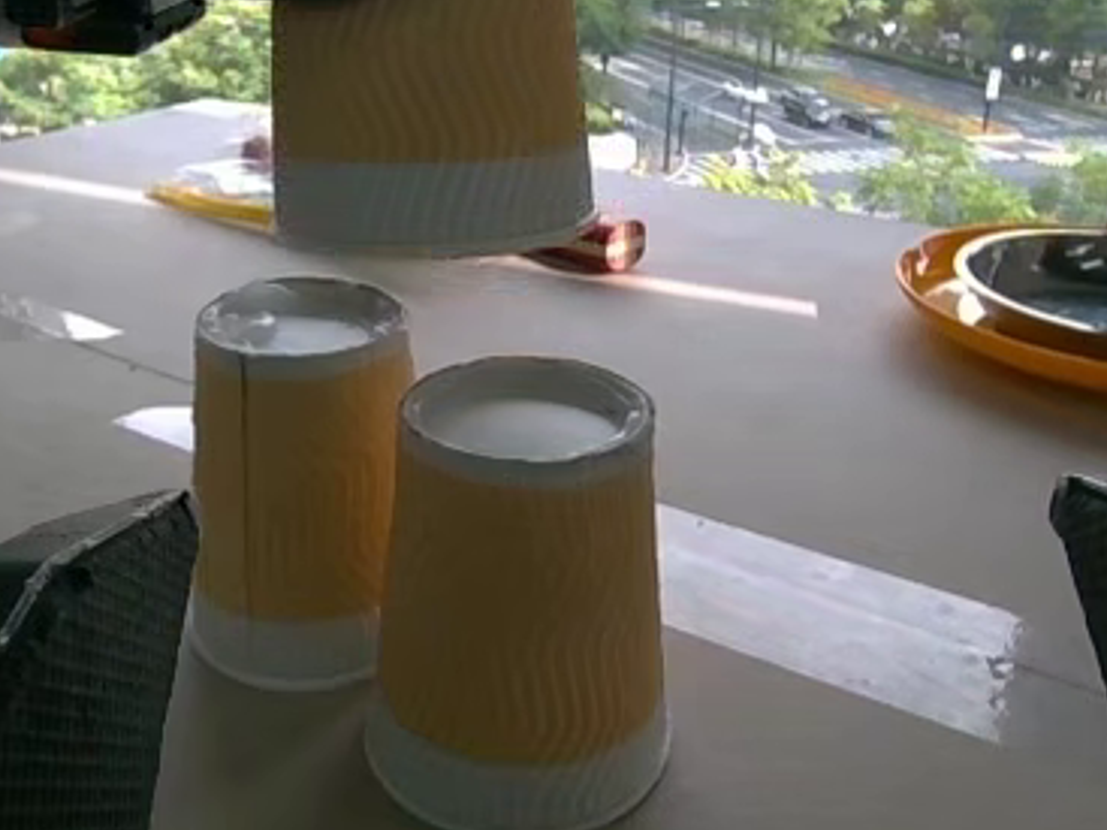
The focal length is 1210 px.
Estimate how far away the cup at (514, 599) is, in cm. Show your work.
Real span ≈ 5.9 cm
Endpoints: (384, 599), (659, 599)
Apparent span = 659 − 384 = 275 px
Depth = focal length × real span ÷ apparent span = 1210 × 5.9 ÷ 275 = 26.0 cm
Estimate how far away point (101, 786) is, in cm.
7.9
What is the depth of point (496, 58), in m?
0.248
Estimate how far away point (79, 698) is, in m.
0.077
